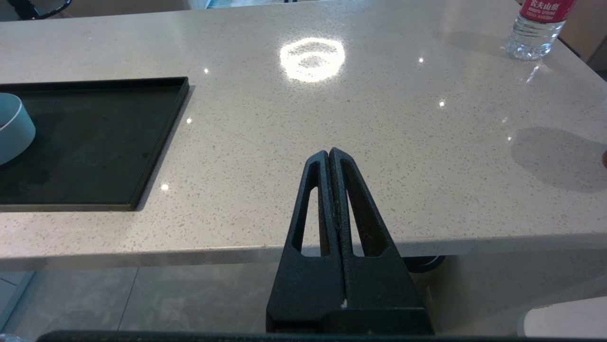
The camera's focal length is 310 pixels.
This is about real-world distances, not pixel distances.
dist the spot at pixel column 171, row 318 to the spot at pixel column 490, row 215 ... 108.7 centimeters
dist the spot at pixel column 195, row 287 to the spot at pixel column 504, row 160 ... 107.9 centimeters
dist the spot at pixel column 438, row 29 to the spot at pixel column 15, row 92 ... 74.4 centimeters
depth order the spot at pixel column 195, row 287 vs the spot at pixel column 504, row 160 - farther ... The spot at pixel column 195, row 287
